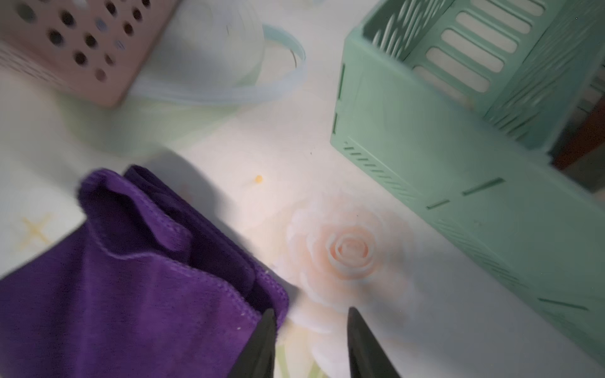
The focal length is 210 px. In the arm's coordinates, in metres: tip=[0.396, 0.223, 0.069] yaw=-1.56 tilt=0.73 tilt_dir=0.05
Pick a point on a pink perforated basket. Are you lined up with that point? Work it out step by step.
Pink perforated basket: at (80, 45)
Going straight down, the gripper lands at: (308, 293)
Offset right in the picture ≈ -0.157 m
Offset up in the picture ≈ 0.156 m
Picture right, in the arm's axes = (cos(yaw), sin(yaw)) = (cos(-1.56), sin(-1.56)) = (0.011, -1.000)
Picture up, in the arm's axes = (-sin(yaw), cos(yaw)) = (1.000, 0.011)
Move = offset right · picture right + offset up · picture up = -0.157 · (0.011, -1.000) + 0.156 · (1.000, 0.011) = (0.154, 0.159) m
Goal = tip + move = (0.396, 0.223) + (0.154, 0.159) = (0.550, 0.382) m
Length of the move = √(0.154² + 0.159²) = 0.221 m
Lined up (within 0.02 m)? 0.221 ≥ 0.02, so no
